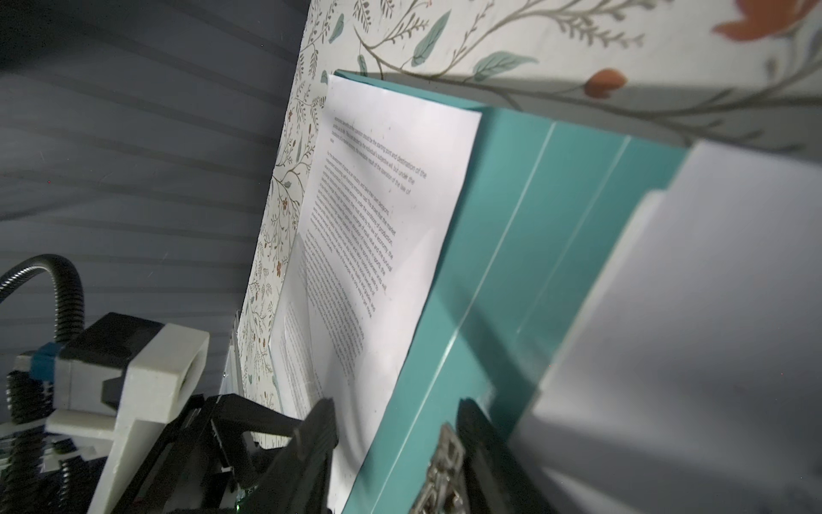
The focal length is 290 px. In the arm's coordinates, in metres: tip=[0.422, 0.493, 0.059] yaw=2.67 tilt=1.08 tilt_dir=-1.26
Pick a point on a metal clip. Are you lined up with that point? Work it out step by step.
Metal clip: at (444, 458)
Spot straight below the gripper: (471, 394)
Offset right in the image ≈ 0.010 m (measured in the arm's xy plane; from this camera angle, the point appears left of the landing spot)
Offset up in the image ≈ -0.012 m
Image right, in the arm's axes = (cos(yaw), sin(yaw)) = (cos(2.67), sin(2.67)) = (-0.891, 0.454)
Image up, in the arm's axes = (-sin(yaw), cos(yaw)) = (-0.454, -0.891)
Move = offset right × image right + offset up × image up = 0.010 × (-0.891, 0.454) + (-0.012) × (-0.454, -0.891) = (-0.003, 0.015) m
New position = tip + move = (0.422, 0.493) + (-0.003, 0.015) = (0.419, 0.508) m
Distance to move = √((-0.003)² + 0.015²) = 0.015 m
Lined up (within 0.02 m)? 0.015 < 0.02, so yes
